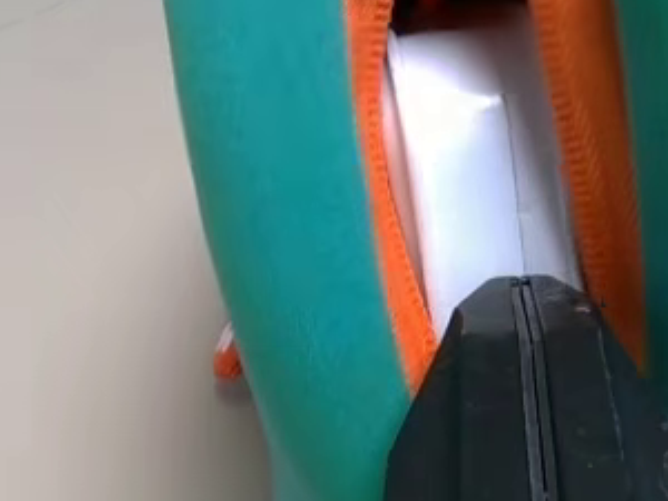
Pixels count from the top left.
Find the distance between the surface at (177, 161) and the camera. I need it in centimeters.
42.5
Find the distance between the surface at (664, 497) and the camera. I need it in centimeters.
7.6
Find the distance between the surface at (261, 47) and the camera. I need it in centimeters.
11.9
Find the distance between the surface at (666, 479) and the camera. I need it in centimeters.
7.9
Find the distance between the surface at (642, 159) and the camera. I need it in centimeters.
11.3
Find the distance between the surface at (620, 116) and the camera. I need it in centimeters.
11.5
